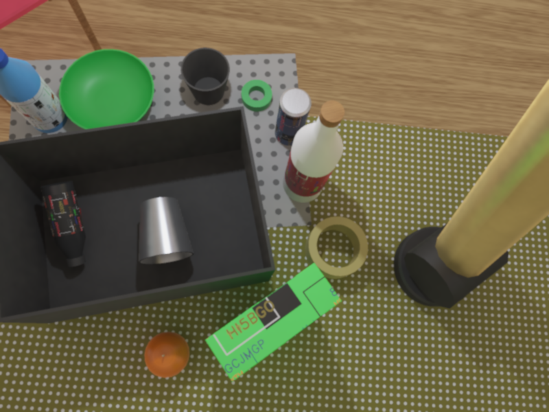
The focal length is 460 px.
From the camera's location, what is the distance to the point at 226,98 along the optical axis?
90.6 cm

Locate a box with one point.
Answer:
[272, 321]

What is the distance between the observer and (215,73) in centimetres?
89.7

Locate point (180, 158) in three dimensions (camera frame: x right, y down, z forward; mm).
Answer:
(-176, -90, 862)

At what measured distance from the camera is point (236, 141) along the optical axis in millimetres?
838

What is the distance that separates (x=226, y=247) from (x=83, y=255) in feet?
0.798

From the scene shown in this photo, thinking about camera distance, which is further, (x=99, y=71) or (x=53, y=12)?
(x=53, y=12)

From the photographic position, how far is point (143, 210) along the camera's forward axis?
0.763 m

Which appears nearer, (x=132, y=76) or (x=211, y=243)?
(x=211, y=243)

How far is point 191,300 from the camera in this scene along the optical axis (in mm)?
804

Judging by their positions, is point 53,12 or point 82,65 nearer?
point 82,65

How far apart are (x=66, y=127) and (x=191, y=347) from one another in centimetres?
47.2

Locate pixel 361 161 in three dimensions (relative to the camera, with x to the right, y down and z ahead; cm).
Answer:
(16.9, -8.6, 89.2)

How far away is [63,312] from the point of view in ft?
2.161

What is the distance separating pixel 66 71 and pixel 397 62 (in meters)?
1.493

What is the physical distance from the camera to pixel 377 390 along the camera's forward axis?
0.786 m

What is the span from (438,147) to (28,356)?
834mm

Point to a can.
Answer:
(291,115)

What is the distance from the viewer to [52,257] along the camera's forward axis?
80.3 cm
